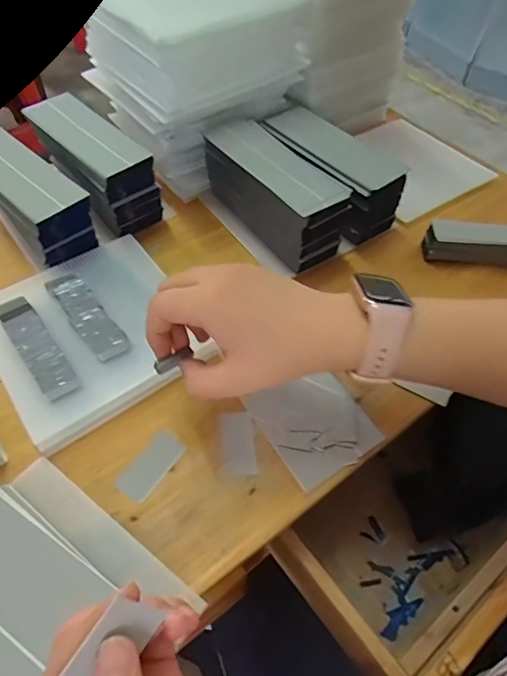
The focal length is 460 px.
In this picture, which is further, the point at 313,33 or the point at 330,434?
the point at 313,33

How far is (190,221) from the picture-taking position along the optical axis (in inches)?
19.75

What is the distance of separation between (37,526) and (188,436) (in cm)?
11.5

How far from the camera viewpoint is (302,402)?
36.5cm

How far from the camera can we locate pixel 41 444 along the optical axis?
32.7 centimetres

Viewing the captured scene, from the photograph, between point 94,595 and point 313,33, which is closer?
point 94,595

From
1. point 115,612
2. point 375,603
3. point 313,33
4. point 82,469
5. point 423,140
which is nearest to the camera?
point 115,612

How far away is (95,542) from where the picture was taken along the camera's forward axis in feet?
0.98

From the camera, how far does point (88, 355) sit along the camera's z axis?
0.36 m

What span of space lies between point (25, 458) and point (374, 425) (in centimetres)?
26.6

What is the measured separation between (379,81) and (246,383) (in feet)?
1.64

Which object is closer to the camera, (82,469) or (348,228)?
(82,469)

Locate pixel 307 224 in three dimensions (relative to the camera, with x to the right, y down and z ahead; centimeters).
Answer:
(4.7, -9.9, 39.8)

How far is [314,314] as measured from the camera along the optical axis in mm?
275

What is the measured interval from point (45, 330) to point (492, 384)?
33.7 centimetres

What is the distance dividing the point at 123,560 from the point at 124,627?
13.0cm

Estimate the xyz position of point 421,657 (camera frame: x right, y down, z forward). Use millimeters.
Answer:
(125, 239, 341)

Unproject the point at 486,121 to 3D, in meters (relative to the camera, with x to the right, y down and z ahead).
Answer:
(1.069, -0.993, 2.094)

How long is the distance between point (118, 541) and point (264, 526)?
0.10 meters

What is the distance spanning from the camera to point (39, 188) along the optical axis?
0.41 metres

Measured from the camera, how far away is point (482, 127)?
206.0 centimetres

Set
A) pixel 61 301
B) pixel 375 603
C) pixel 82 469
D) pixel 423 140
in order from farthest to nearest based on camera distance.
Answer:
1. pixel 423 140
2. pixel 375 603
3. pixel 61 301
4. pixel 82 469

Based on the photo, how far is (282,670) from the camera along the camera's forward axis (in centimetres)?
42.7
